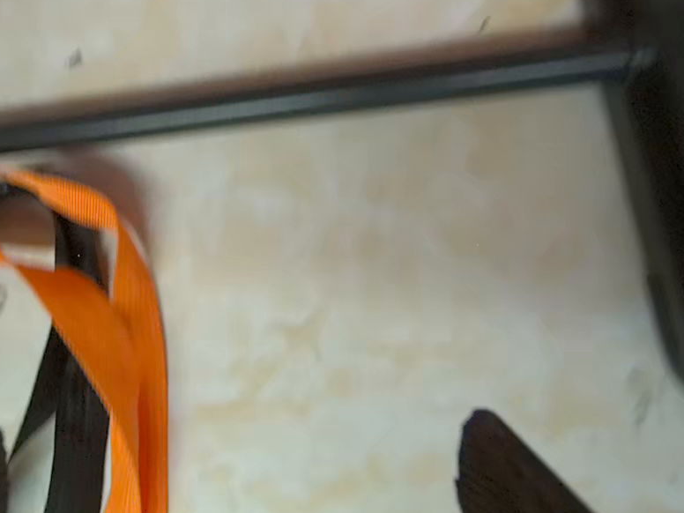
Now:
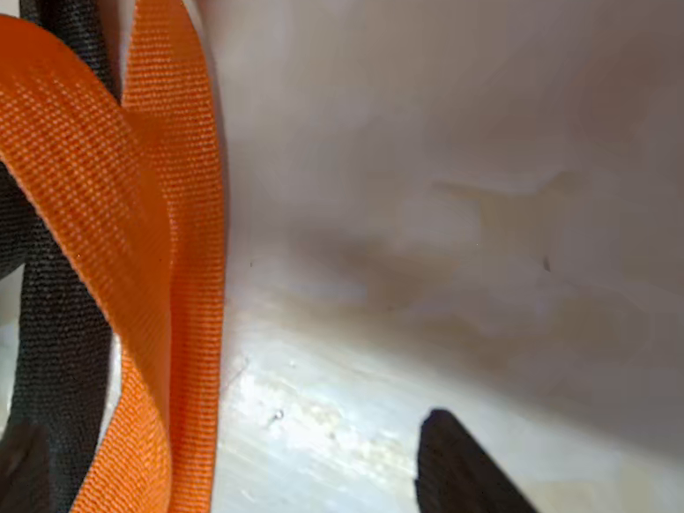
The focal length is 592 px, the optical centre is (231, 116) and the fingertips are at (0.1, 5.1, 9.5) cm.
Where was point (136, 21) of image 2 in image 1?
[116, 265]
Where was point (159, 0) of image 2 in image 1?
[128, 254]
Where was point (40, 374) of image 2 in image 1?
[64, 481]
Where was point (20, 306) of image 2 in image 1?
[53, 441]
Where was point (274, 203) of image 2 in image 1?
[189, 352]
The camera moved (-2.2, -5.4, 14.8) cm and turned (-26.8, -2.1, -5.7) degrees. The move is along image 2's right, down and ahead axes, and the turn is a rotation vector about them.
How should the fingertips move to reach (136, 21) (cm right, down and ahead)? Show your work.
In image 1: (116, 265)
Lens distortion: small, but non-square pixels can throw off triangulation
Depth ~ 12.9 cm
Right of the camera ~ -2.1 cm
Down from the camera ~ -1.9 cm
From the fingertips = (right, down, depth) - fingertips = (-2.1, -1.9, 12.9) - (0.1, 5.1, 9.5) = (-2.2, -7.0, 3.4) cm
Between the fingers? no
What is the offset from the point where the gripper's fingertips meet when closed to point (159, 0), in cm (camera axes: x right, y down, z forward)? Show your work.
In image 1: (128, 254)
Lens distortion: small, but non-square pixels can throw off triangulation
Depth ~ 13.2 cm
Right of the camera ~ -1.6 cm
Down from the camera ~ -2.4 cm
From the fingertips = (right, down, depth) - fingertips = (-1.6, -2.4, 13.2) - (0.1, 5.1, 9.5) = (-1.7, -7.5, 3.7) cm
Between the fingers? no
